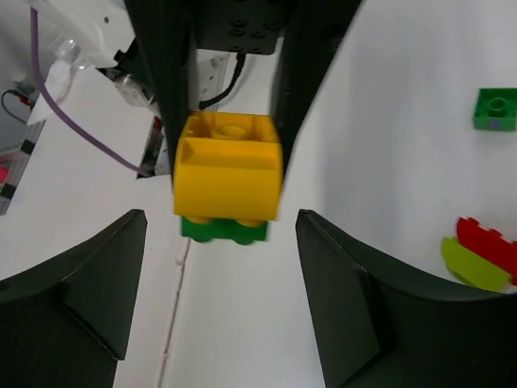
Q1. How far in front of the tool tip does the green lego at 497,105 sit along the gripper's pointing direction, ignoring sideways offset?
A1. 0.166m.

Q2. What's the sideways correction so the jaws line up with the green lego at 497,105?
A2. 0.241m to the right.

